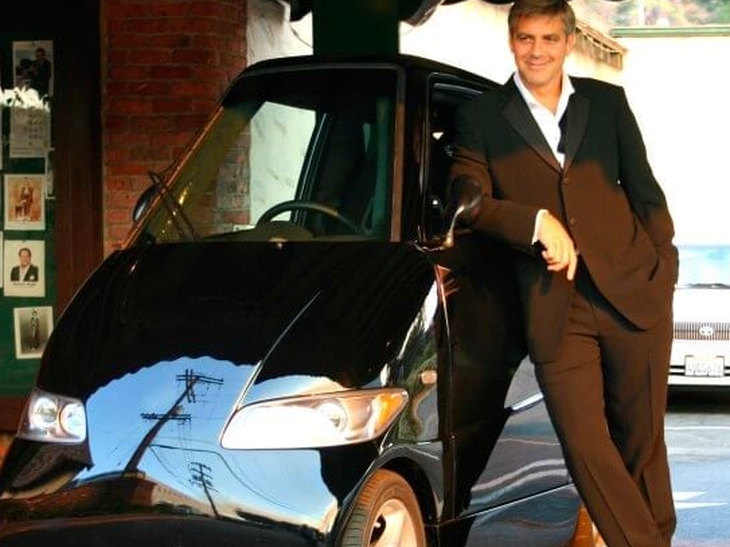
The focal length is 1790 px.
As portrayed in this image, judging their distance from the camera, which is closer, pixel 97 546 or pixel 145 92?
pixel 97 546

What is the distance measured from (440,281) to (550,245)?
0.50 m

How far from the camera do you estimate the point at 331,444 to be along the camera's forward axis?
17.8 feet

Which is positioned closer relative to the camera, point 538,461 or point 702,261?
point 538,461

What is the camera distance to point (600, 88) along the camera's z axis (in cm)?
622

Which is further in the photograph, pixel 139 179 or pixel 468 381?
pixel 139 179

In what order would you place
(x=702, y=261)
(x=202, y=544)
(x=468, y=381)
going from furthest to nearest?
(x=702, y=261), (x=468, y=381), (x=202, y=544)

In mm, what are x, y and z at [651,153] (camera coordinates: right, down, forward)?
(6166, -2576, 38581)

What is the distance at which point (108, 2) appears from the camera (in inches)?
423

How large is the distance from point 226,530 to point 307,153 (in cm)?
190

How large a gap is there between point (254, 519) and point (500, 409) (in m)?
1.53

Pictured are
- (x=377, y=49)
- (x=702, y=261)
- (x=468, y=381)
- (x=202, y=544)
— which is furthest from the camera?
(x=702, y=261)

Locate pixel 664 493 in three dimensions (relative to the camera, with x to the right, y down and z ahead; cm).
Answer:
(104, 76, 620)

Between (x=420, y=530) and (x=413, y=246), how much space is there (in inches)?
39.1

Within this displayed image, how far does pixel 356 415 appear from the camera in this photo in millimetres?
5531

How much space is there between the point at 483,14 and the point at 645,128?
13.8 meters

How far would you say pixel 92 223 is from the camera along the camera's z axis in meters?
10.9

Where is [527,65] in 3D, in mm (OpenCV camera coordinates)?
(557, -713, 6132)

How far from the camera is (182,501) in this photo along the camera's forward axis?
5.36m

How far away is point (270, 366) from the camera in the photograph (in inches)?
218

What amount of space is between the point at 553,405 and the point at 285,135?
1.61 meters

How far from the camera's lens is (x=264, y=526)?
5.30 m

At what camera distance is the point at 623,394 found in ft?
20.2
